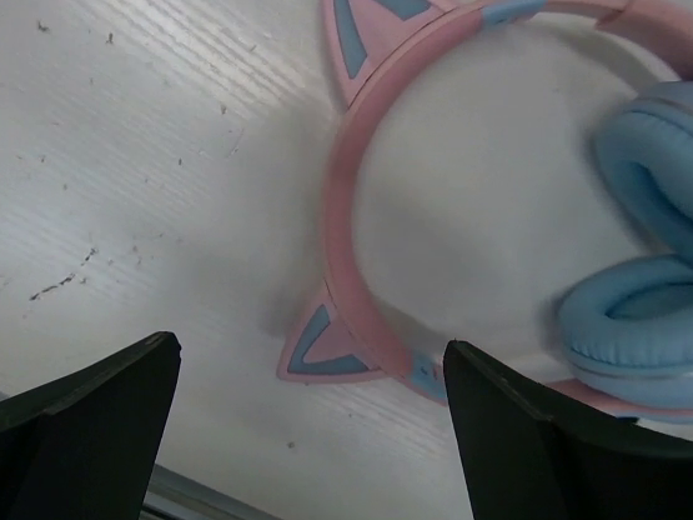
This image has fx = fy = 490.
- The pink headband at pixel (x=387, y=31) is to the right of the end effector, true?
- yes
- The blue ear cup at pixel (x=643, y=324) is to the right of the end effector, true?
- yes
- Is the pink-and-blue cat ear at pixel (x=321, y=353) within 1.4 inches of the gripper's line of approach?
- no
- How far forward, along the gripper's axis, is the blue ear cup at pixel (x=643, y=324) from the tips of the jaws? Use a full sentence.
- The fingertips would come level with the blue ear cup at pixel (x=643, y=324) after a forward move of 3.2 centimetres.
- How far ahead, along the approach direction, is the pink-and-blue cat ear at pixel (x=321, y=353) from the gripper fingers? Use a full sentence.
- In the gripper's forward direction, the gap from the tips to the pink-and-blue cat ear at pixel (x=321, y=353) measures 3.8 centimetres.
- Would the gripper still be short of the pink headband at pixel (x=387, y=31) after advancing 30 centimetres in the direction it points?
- no
